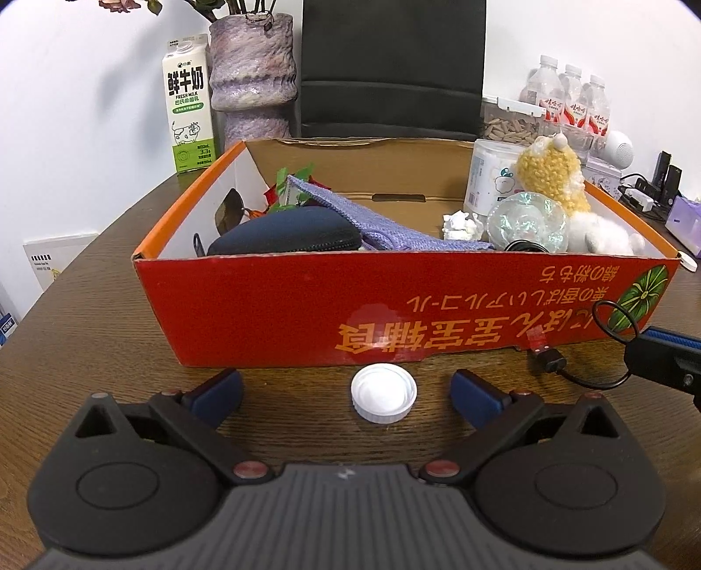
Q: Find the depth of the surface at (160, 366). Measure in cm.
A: Approximately 17 centimetres.
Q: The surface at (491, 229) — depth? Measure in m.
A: Approximately 0.22 metres.
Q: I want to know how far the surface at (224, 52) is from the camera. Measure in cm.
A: Approximately 34 centimetres.
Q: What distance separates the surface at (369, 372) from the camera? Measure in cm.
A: Approximately 15 centimetres.
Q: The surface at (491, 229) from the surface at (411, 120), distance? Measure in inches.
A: Approximately 11 inches.
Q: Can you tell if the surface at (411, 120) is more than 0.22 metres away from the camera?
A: Yep.
